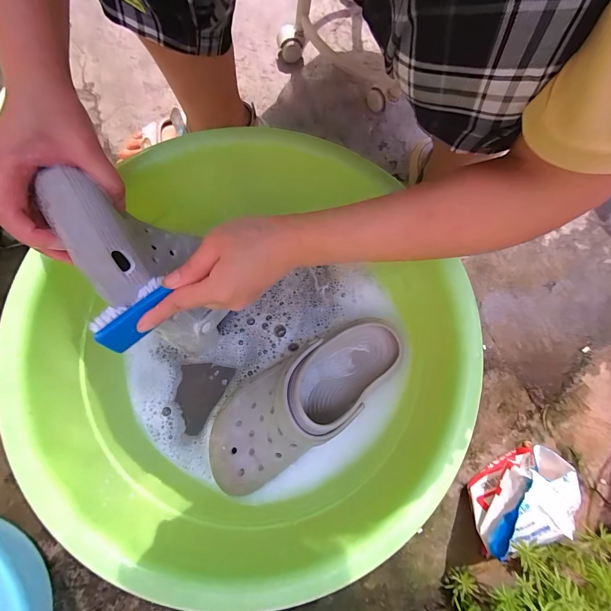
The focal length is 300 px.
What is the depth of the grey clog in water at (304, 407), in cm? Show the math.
Endpoints: (209, 466), (397, 333)
True size ≈ 26.8 cm
Size in pixels = √((397 − 209)² + (466 − 333)²) = 230 px
Distance = focal length × true size / size in pixels = 300 × 26.8 / 230 = 35.0 cm
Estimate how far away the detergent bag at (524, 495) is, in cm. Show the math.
Endpoints: (473, 515), (579, 482)
True size ≈ 14.6 cm
Size in pixels = √((579 − 473)² + (515 − 482)²) = 111 px
Distance = focal length × true size / size in pixels = 300 × 14.6 / 111 = 39.5 cm
